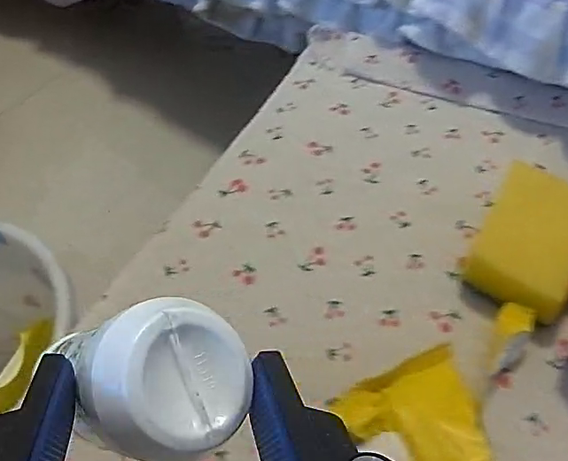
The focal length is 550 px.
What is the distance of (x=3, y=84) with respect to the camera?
1048mm

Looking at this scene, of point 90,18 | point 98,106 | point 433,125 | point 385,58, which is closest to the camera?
point 433,125

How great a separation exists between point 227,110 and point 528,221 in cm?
69.7

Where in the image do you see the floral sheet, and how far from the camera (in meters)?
(337, 173), 0.355 meters

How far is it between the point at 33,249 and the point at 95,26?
1.000m

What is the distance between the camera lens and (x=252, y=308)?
0.293 metres

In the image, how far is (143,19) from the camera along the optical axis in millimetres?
1155

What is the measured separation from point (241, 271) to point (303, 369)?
7.1 centimetres

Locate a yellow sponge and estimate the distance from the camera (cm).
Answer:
(531, 241), 27.5 cm

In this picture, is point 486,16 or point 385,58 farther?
point 385,58

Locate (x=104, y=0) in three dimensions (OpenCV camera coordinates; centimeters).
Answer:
(-42.6, -57.9, 122.1)

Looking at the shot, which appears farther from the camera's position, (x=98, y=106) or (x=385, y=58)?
(x=98, y=106)

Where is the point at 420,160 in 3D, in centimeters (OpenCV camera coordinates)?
(9.3, -4.6, 35.8)

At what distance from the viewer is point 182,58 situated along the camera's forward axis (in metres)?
1.028

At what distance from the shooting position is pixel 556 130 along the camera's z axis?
37.1 centimetres

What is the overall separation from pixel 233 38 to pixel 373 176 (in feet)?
2.425

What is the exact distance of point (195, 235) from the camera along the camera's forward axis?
32.8 centimetres

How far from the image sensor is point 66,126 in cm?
91.9

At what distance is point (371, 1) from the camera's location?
1.403 feet
